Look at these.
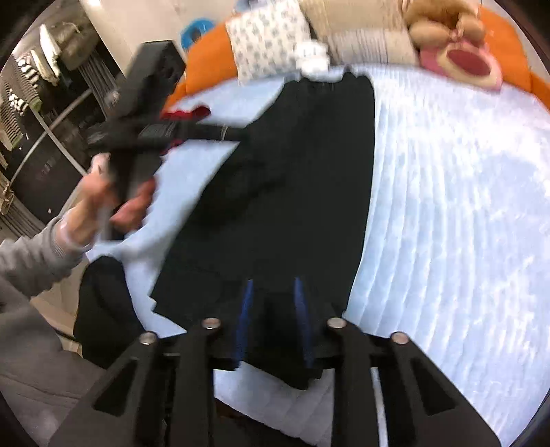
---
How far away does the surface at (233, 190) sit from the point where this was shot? 12.1 in
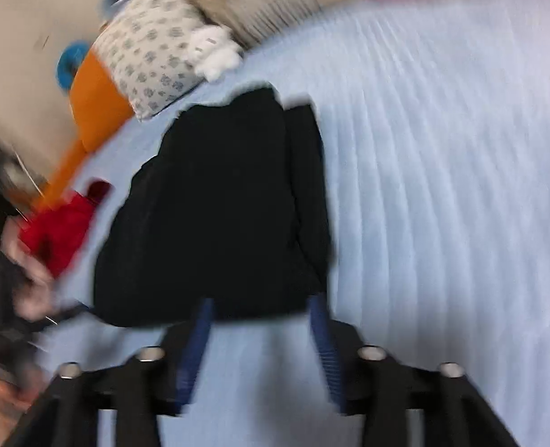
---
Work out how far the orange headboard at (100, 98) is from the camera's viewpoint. 35.9 in
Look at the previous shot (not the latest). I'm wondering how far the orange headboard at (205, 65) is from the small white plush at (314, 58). 29.2 in
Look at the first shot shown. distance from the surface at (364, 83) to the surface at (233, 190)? 17.8 in
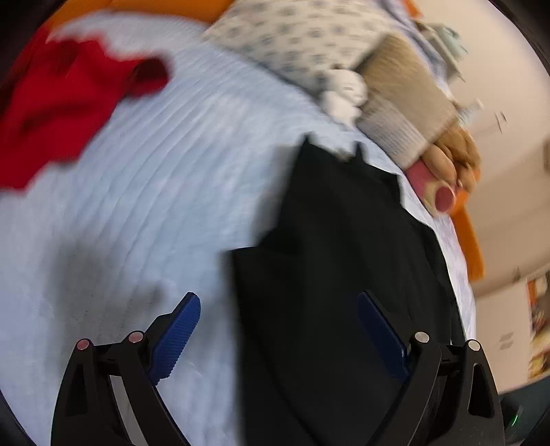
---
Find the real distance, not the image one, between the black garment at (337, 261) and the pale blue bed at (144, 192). 8.8 in
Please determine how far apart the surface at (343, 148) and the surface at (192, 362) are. 19.0 in
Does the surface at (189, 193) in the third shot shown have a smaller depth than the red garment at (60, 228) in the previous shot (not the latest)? Yes
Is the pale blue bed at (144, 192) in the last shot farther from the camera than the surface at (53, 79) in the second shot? No
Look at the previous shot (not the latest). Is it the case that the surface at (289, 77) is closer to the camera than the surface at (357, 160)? No
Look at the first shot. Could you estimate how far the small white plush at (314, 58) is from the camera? 23.4 in
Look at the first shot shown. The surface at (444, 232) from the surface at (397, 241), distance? 2.3 in
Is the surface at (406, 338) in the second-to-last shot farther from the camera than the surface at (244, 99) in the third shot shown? No
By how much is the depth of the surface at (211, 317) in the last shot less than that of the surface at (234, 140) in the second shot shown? 2.5 in
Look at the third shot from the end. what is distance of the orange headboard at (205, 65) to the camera 37.0 in
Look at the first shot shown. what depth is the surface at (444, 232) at 6.9 in
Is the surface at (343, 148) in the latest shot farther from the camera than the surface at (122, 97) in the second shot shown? No
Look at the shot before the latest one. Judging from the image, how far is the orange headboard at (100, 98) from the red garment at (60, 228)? 25.5 in
